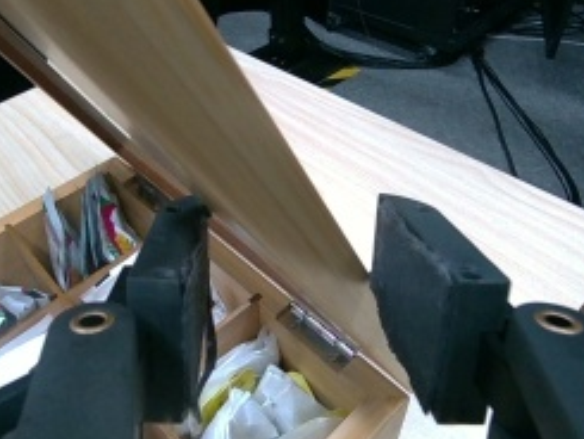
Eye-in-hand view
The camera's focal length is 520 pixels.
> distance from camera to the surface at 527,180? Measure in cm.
135.4 cm or so.
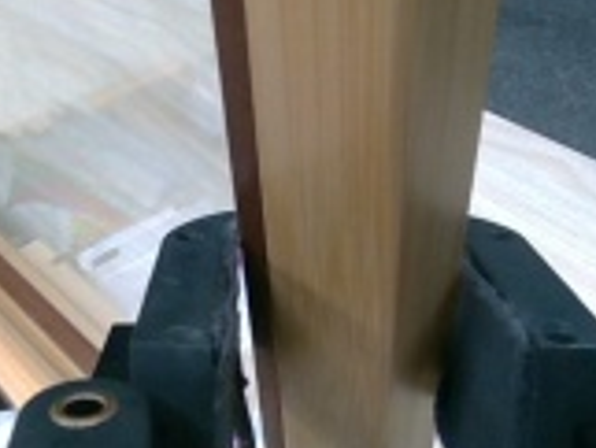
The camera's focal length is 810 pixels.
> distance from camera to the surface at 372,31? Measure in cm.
6.4 cm or so.
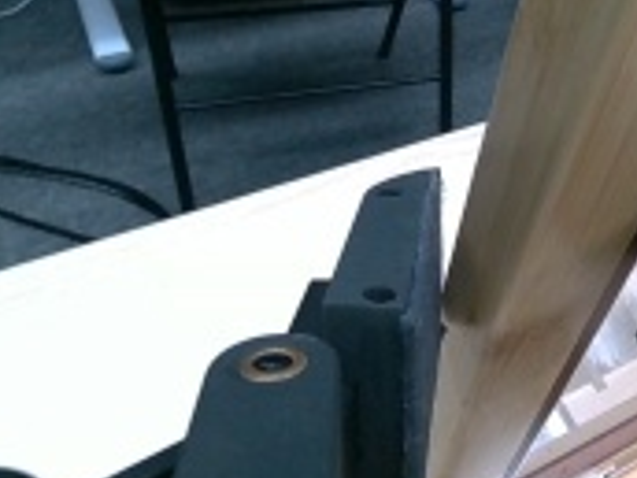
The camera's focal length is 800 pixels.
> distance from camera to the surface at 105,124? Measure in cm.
153.8 cm or so.
